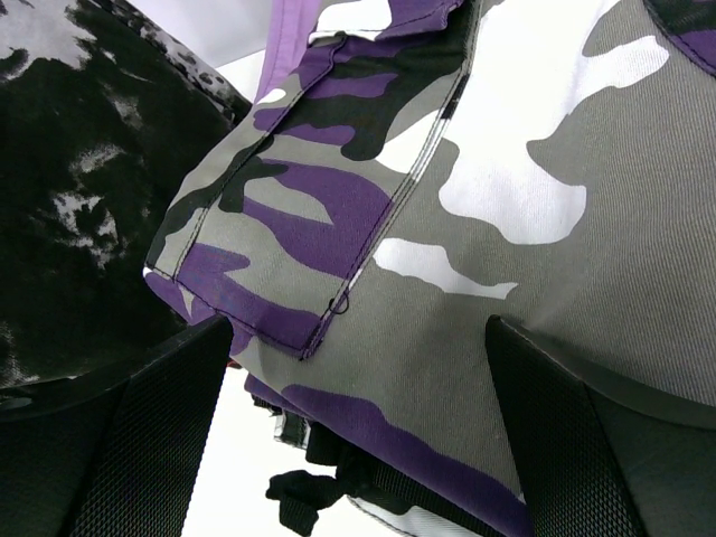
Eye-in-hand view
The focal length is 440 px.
If you measured from the camera, would the spot at pixel (219,88) or the spot at pixel (524,79) be closer?
(A) the spot at pixel (524,79)
(B) the spot at pixel (219,88)
A

Which object has the greater depth, the spot at pixel (99,340) or the spot at pixel (684,116)?
(A) the spot at pixel (99,340)
(B) the spot at pixel (684,116)
A

Camera distance of the spot at pixel (156,427)?
(A) 14.9 cm
(B) 22.9 cm
(C) 6.3 cm
(D) 9.7 cm
D

From this vantage point, how far off is the spot at pixel (684,103)?
(A) 35.4 cm
(B) 20.3 cm
(C) 11.6 cm
(D) 6.6 cm
C

Between the spot at pixel (156,427) and the spot at pixel (86,378), how far is it?
1.8 cm.

